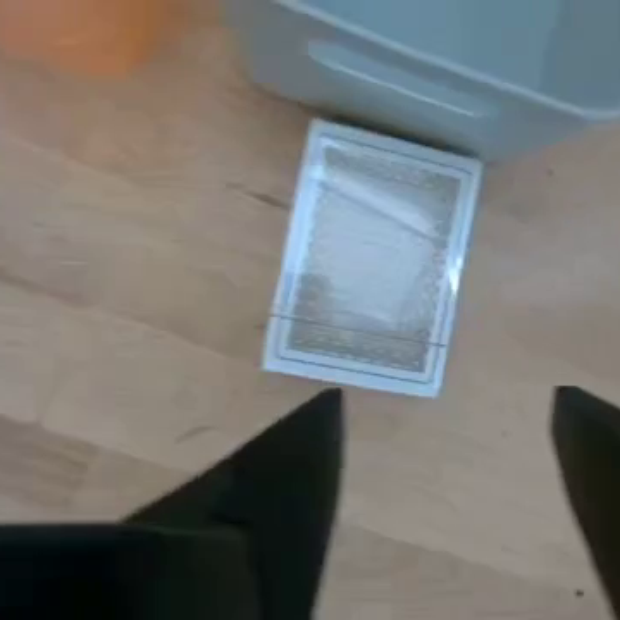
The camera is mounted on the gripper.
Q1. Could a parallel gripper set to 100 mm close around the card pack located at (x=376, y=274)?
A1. Yes.

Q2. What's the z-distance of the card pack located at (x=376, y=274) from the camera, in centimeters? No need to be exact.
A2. 23

